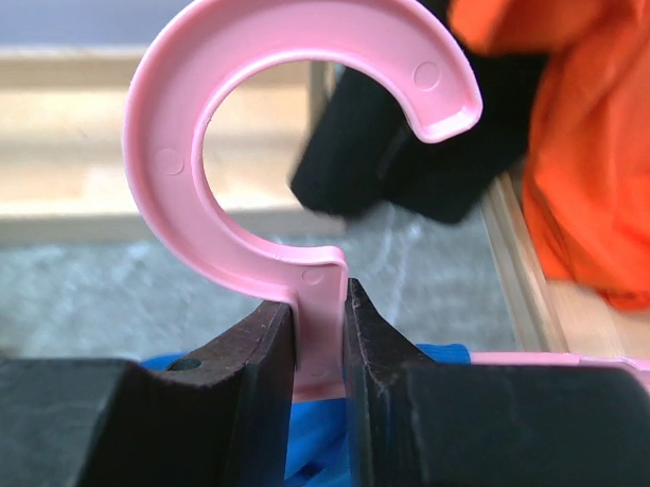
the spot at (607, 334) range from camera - 15.3 inches
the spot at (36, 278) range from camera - 15.8 inches
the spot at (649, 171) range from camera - 15.4 inches
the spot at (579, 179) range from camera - 13.8 inches
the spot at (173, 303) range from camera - 15.5 inches
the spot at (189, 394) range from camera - 1.9 inches
